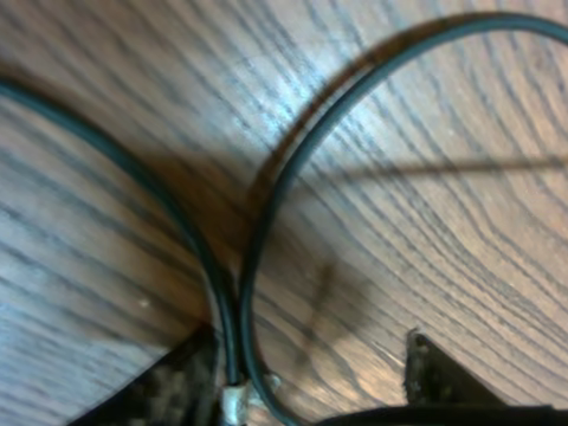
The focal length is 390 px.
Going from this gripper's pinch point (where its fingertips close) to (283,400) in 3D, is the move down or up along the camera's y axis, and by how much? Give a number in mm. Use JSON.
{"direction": "down", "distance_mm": 22}

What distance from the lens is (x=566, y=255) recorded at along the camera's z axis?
0.123 m

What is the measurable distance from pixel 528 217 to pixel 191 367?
10.3cm

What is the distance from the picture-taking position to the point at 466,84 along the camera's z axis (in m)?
0.090

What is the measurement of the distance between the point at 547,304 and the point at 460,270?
4.7 cm

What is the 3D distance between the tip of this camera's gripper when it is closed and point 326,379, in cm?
2.6

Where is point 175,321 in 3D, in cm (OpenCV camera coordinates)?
(-2.6, 2.6, 9.4)

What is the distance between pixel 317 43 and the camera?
0.078m

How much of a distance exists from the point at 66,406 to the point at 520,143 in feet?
0.439

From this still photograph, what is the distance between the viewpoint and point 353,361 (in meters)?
0.115

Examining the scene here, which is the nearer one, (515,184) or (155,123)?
(155,123)

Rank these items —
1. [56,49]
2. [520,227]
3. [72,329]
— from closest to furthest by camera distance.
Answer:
[56,49], [72,329], [520,227]

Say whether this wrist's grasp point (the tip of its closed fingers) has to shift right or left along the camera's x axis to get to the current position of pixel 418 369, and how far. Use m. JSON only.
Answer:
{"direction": "right", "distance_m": 0.022}

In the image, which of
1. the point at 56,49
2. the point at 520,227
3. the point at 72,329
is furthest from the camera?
the point at 520,227

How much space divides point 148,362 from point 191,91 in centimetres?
6.5

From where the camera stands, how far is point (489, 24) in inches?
3.31

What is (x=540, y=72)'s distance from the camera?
0.094 metres

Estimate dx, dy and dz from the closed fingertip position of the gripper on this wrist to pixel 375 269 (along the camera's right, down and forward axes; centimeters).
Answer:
(1.9, -1.9, 0.9)

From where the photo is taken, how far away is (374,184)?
9.4cm

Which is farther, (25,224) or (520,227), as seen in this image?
(520,227)

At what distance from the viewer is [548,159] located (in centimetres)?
10.5

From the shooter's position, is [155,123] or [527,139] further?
[527,139]

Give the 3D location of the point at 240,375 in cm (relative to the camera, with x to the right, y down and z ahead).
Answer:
(-1.1, 4.2, 10.1)

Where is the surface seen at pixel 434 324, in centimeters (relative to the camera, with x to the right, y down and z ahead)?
(4.8, 3.6, 11.9)

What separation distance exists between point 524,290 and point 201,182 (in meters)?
0.112

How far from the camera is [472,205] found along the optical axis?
104 mm
